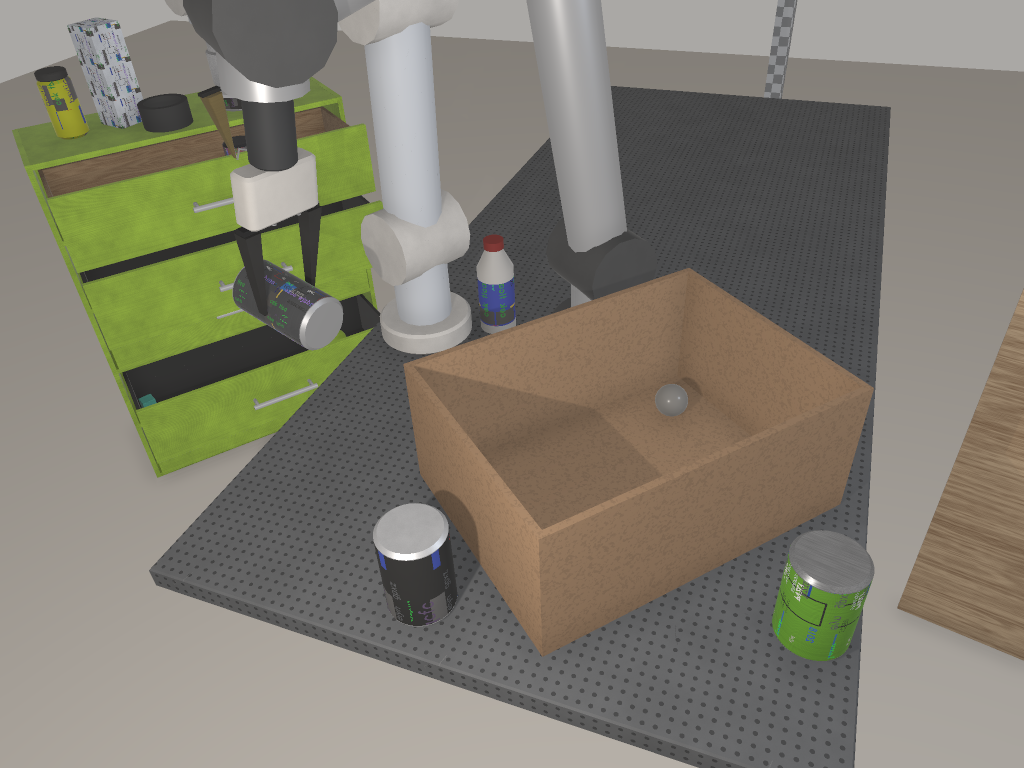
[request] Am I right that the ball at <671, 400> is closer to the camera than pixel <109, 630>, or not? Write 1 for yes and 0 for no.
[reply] 1
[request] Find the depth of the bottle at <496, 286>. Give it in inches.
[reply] 46.9 inches
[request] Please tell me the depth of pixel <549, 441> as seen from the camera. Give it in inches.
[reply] 40.8 inches
